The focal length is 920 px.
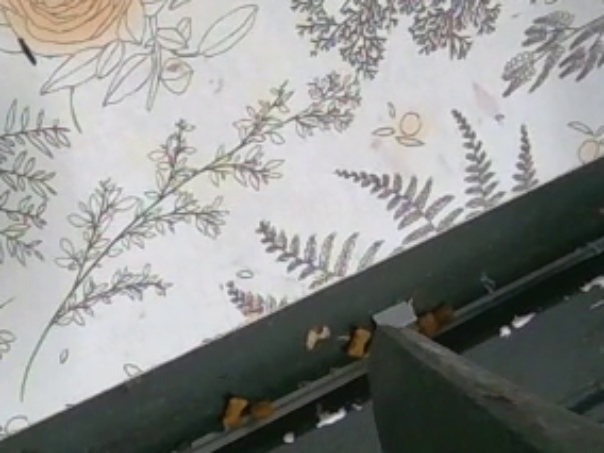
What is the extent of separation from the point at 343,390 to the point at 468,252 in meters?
0.065

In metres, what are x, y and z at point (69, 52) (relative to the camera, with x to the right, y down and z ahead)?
(-0.059, -0.044, 0.227)

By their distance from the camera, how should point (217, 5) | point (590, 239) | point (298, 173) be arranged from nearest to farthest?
point (217, 5) → point (298, 173) → point (590, 239)

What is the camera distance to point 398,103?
0.282 m

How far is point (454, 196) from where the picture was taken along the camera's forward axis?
0.301 m

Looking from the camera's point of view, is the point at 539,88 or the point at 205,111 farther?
the point at 539,88

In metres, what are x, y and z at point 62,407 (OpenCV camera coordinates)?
(-0.067, 0.051, 0.248)

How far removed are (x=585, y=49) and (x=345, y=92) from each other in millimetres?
89

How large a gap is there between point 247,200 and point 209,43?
4.6 cm

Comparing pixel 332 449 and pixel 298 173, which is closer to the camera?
pixel 298 173

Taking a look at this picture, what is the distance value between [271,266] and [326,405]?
0.056m

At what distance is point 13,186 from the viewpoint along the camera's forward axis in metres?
0.227

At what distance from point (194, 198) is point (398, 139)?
68 mm

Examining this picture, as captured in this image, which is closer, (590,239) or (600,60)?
(600,60)

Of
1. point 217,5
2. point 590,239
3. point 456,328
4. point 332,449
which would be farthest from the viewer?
point 590,239

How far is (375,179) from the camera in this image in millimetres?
285

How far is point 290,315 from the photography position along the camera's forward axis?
296 mm

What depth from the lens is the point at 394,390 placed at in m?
0.141

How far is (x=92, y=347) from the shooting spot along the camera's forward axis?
24.9 cm

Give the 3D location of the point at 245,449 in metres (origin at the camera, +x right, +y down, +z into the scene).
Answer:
(-0.019, 0.070, 0.289)

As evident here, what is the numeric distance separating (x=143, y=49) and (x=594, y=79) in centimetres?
15.7

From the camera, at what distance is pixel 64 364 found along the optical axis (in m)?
0.246

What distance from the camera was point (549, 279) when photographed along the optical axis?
0.341 m
